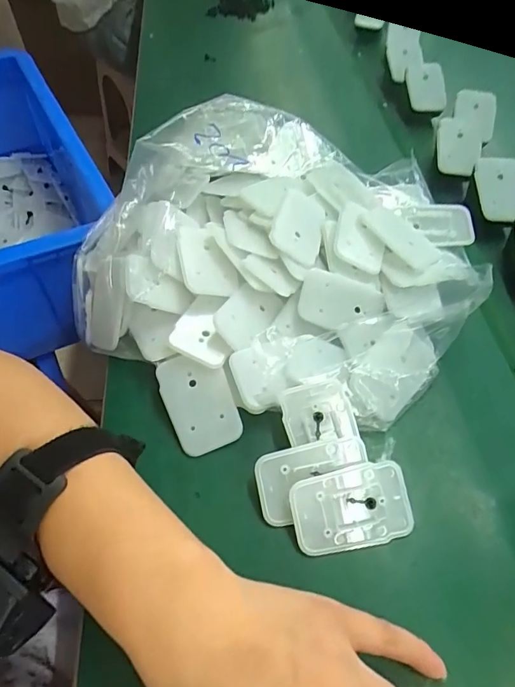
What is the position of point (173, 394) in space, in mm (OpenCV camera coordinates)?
(-58, 35, 312)

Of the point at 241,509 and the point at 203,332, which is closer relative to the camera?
the point at 241,509

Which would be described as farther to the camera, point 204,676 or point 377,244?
point 377,244

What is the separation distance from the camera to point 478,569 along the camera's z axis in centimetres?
25.9

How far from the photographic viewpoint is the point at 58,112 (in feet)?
1.64

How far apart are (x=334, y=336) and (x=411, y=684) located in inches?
8.07

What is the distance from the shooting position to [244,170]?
39.9cm

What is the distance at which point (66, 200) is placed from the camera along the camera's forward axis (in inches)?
21.37

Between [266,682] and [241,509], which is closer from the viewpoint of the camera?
[266,682]

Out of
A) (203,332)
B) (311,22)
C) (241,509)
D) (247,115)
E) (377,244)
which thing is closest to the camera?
(241,509)

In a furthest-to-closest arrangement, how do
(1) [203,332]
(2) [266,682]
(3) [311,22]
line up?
(3) [311,22]
(1) [203,332]
(2) [266,682]

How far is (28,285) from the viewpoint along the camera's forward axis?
16.10 inches

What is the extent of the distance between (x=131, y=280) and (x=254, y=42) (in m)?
0.48

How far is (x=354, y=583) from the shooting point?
10.16 inches

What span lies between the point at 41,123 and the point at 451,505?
567 mm

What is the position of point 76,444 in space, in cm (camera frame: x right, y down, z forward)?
(-9.5, 5.3, 24.0)

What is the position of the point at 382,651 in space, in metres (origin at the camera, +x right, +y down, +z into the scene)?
(0.058, 0.142, 0.211)

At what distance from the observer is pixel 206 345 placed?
1.053 ft

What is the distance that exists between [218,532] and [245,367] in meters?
0.10

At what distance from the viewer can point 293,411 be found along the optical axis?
296mm

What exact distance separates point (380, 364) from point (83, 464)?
0.20m

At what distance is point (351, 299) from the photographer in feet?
1.12

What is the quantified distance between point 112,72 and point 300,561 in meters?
1.09
